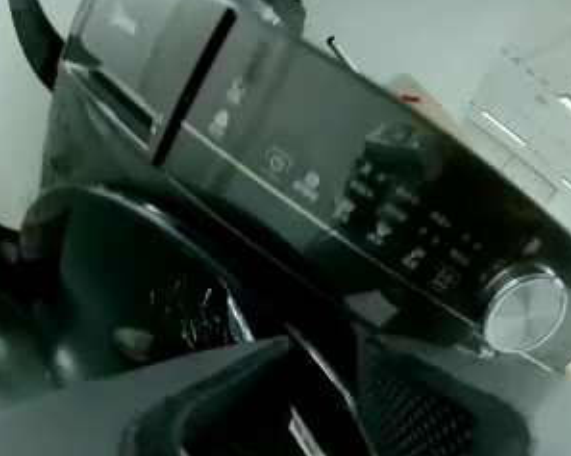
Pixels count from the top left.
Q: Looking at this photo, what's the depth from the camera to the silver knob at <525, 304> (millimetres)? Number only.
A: 152
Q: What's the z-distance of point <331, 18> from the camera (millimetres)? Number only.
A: 1313
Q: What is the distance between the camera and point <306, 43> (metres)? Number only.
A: 0.164
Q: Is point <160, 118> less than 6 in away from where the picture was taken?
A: no
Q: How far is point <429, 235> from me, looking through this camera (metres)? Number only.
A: 0.173
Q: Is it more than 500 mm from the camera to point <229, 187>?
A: no
